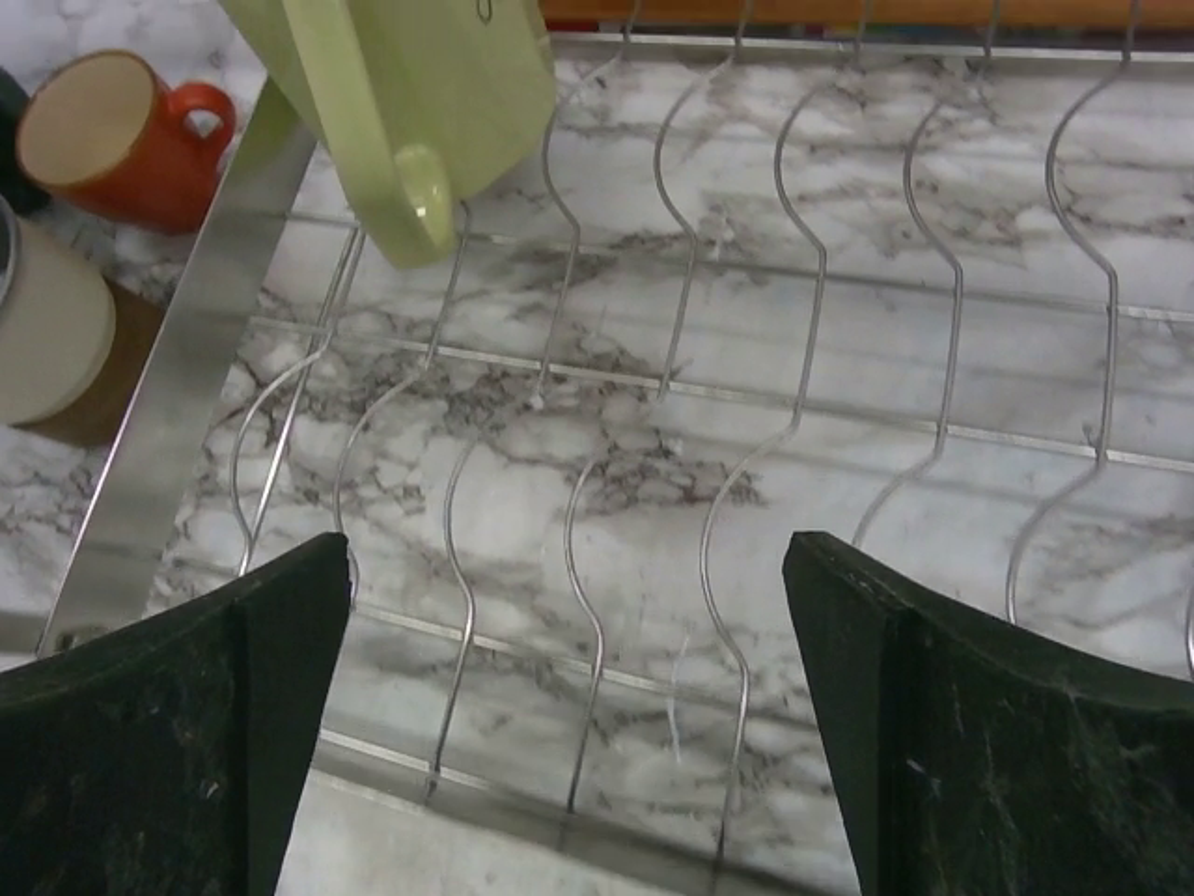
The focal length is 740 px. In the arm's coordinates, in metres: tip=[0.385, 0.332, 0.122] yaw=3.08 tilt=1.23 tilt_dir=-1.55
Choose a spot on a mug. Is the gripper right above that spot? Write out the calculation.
Mug: at (109, 140)
Going straight down, the gripper lands at: (644, 606)
Offset right in the picture ≈ -0.192 m
Offset up in the picture ≈ 0.175 m
Picture right, in the arm's axes = (cos(yaw), sin(yaw)) = (cos(3.08), sin(3.08)) = (-0.998, 0.062)
Picture up, in the arm's axes = (-sin(yaw), cos(yaw)) = (-0.062, -0.998)
Move = offset right * picture right + offset up * picture up = -0.192 * (-0.998, 0.062) + 0.175 * (-0.062, -0.998) = (0.181, -0.187) m
Goal = tip + move = (0.385, 0.332) + (0.181, -0.187) = (0.566, 0.145) m
Length of the move = sqrt(0.181^2 + (-0.187)^2) = 0.260 m
Lined up (within 0.02 m)? 0.260 >= 0.02, so no
